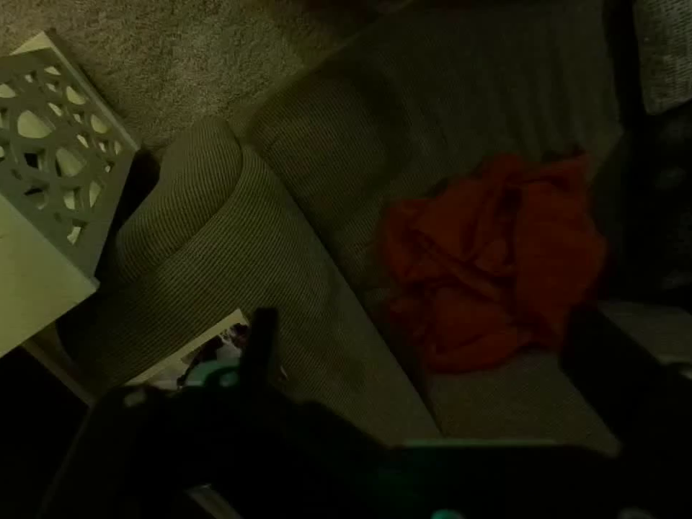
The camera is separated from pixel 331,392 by 0.753 metres.
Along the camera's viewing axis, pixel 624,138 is 1.020 metres out.
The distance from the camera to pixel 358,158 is 0.895 metres.
